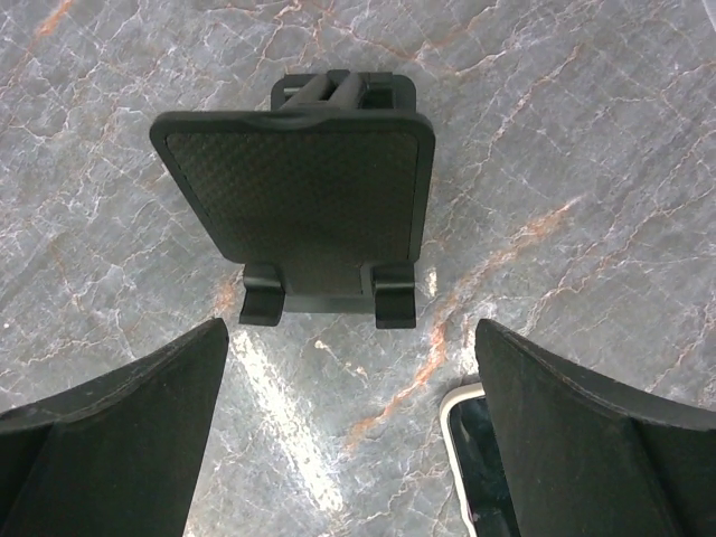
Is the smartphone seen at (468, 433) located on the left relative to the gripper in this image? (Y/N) N
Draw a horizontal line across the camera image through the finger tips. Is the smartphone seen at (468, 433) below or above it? below
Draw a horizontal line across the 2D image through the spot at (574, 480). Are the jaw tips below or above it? above
